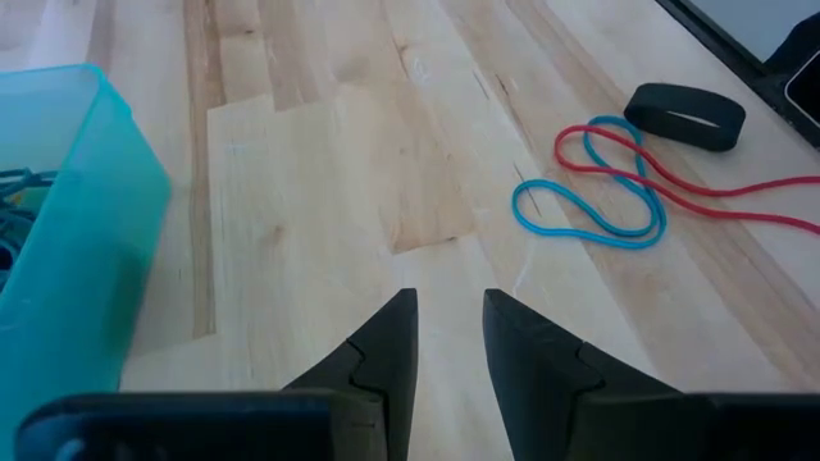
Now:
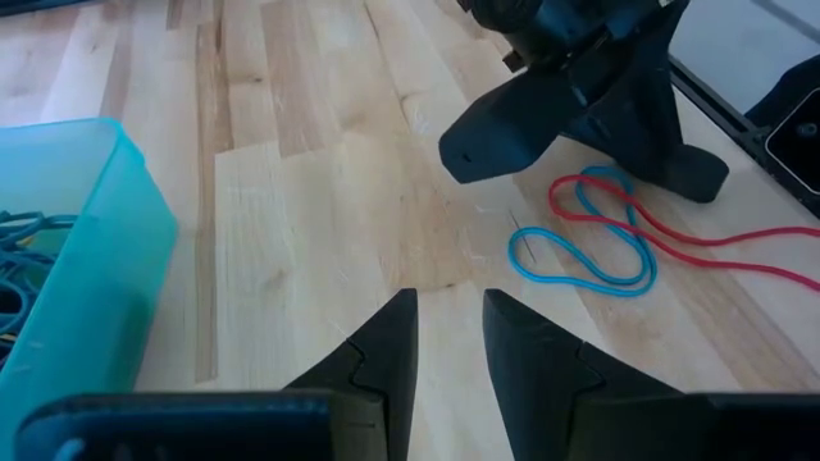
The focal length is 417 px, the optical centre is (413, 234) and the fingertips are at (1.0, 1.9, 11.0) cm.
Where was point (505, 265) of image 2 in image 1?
[509, 218]
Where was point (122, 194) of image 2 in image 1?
[108, 149]
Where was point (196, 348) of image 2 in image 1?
[194, 304]
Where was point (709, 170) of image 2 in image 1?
[723, 121]
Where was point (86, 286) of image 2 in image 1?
[73, 240]
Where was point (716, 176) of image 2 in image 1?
[732, 126]
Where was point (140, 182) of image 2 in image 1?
[127, 136]
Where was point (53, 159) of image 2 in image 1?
[34, 110]
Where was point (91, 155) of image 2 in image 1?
[72, 105]
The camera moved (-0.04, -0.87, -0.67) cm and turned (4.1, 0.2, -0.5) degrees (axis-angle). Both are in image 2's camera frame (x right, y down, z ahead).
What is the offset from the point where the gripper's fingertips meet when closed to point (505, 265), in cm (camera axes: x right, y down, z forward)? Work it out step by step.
In image 1: (509, 218)
Lens distortion: small
Corrected for the turn = (509, 218) rotated by (-4.1, -0.2, 0.5) degrees = (507, 249)
Parallax in y = 249 - 265 = -16 px
Pixels from centre = 249 - 234 = 15 px
Depth = (focal length * move down - pixels from centre * move ahead) / parallax = (417 * (-0.87) - 15 * (-0.67)) / (-16) = (-362.79 - (-10.05)) / (-16) = -352.74 / (-16) = 22.0 cm
Right of the camera = (x - centre x) * depth / focal length = (505 - 413) * 22.0 / 417 = 4.9 cm
Down from the camera = (y - centre y) * depth / focal length = (265 - 234) * 22.0 / 417 = 1.6 cm
Offset = (right, down, depth) - fingertips = (4.9, 1.6, 22.0) - (1.0, 1.9, 11.0) = (3.9, -0.3, 11.0) cm
Between the fingers? no
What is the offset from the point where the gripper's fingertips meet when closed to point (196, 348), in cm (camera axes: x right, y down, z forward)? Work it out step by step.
In image 1: (194, 304)
Lens distortion: small
Corrected for the turn = (194, 304) rotated by (-4.1, -0.2, 0.5) degrees = (188, 333)
Parallax in y = 333 - 348 = -15 px
Pixels from centre = 333 - 234 = 99 px
Depth = (focal length * move down - pixels from centre * move ahead) / parallax = (417 * (-0.87) - 99 * (-0.67)) / (-15) = (-362.79 - (-66.33)) / (-15) = -296.46 / (-15) = 19.8 cm
Right of the camera = (x - centre x) * depth / focal length = (196 - 413) * 19.8 / 417 = -10.3 cm
Down from the camera = (y - centre y) * depth / focal length = (348 - 234) * 19.8 / 417 = 5.4 cm
Offset = (right, down, depth) - fingertips = (-10.3, 5.4, 19.8) - (1.0, 1.9, 11.0) = (-11.3, 3.5, 8.8) cm
Between the fingers? no
